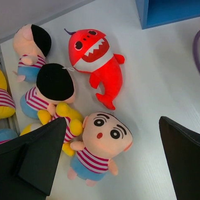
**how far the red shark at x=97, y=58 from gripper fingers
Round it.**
Approx. 29 centimetres.

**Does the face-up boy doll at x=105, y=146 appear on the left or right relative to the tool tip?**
Left.

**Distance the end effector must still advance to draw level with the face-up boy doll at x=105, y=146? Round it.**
Approx. 7 centimetres.

